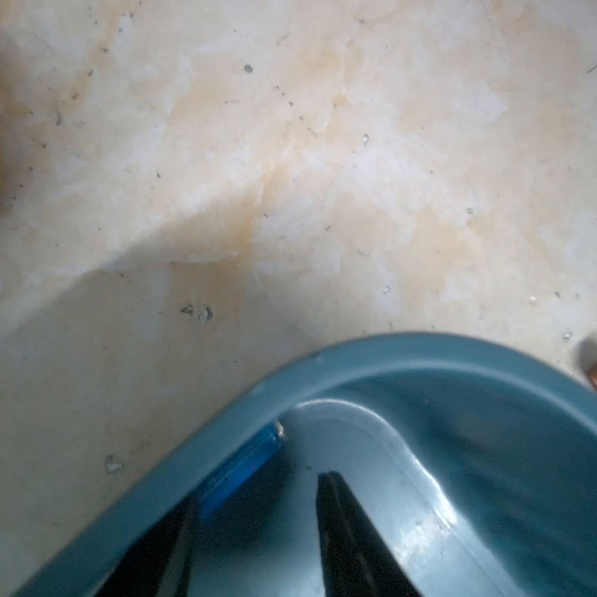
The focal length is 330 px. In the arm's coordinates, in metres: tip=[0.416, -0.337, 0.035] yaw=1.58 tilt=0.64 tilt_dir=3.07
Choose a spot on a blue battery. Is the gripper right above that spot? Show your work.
Blue battery: pixel (241, 470)
Where the gripper would land: (266, 474)
Error right in the picture ≈ -0.008 m
Error up in the picture ≈ 0.002 m
Picture right, in the arm's axes = (cos(yaw), sin(yaw)) = (cos(1.58), sin(1.58)) = (-0.009, 1.000)
Picture up, in the arm's axes = (-sin(yaw), cos(yaw)) = (-1.000, -0.009)
Move = error right × picture right + error up × picture up = -0.008 × (-0.009, 1.000) + 0.002 × (-1.000, -0.009) = (-0.002, -0.008) m
New position = tip + move = (0.416, -0.337) + (-0.002, -0.008) = (0.414, -0.345) m
Length of the move = √((-0.002)² + (-0.008)²) = 0.008 m
Lined up (within 0.02 m)? 0.008 < 0.02, so yes
